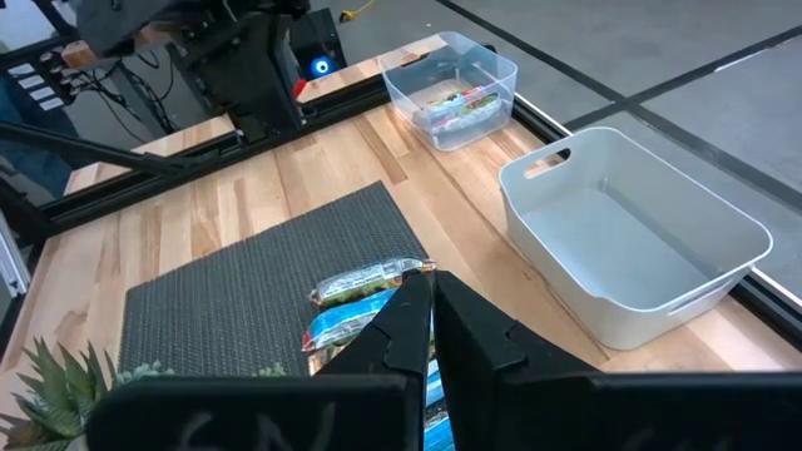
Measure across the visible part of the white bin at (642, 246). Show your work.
Real size ≈ 15.5 cm
Opposite edges: (555, 290), (676, 169)
Size in pixels = √((676 - 555)² + (290 - 169)²) = 171 px
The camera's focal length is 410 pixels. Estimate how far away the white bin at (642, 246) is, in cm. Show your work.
Distance = focal length × real size / size in pixels = 410 × 15.5 / 171 = 37.2 cm
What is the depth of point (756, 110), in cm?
171.6
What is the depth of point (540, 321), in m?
0.38
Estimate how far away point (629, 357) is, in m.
0.34
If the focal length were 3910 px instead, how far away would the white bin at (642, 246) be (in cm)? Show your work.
Distance = focal length × real size / size in pixels = 3910 × 15.5 / 171 = 354.4 cm
